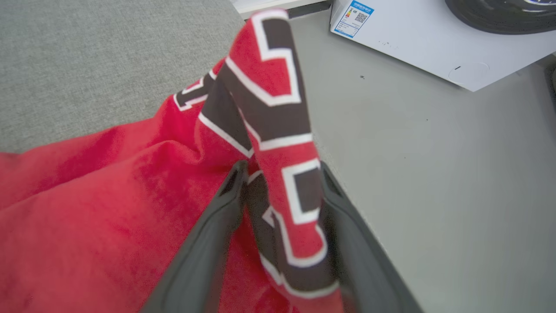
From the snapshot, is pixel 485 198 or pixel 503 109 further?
pixel 503 109

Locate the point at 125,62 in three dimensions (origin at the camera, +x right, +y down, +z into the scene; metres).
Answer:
(-0.103, -0.062, 0.141)

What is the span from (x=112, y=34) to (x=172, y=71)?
49 millimetres

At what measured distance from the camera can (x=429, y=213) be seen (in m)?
0.50

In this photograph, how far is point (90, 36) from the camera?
0.14 m

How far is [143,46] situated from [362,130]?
0.50m

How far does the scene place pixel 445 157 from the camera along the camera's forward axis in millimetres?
563

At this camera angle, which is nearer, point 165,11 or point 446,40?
point 165,11

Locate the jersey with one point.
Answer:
(87, 196)

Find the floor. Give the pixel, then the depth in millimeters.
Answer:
(412,173), 527 millimeters

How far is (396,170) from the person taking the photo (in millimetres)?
520

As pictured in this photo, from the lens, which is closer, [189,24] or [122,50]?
[122,50]

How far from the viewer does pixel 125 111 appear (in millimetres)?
129

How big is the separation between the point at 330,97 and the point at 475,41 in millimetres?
410

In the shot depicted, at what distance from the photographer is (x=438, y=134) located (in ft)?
1.91

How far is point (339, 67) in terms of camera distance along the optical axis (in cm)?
60.0

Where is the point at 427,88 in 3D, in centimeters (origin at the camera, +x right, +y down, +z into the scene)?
(45.4, -20.0, 62.9)

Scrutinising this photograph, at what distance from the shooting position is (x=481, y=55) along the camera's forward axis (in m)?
0.53

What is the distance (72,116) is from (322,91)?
52.3 centimetres
